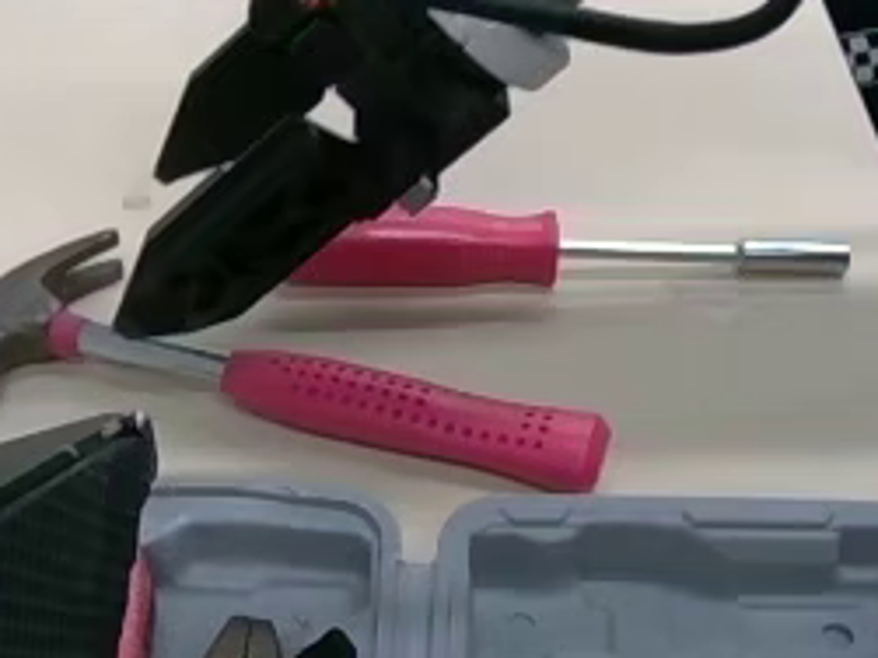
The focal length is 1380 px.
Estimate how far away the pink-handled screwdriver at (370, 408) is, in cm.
36.0
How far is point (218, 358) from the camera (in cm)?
35.9
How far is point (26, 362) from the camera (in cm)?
35.9
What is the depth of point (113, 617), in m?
0.094
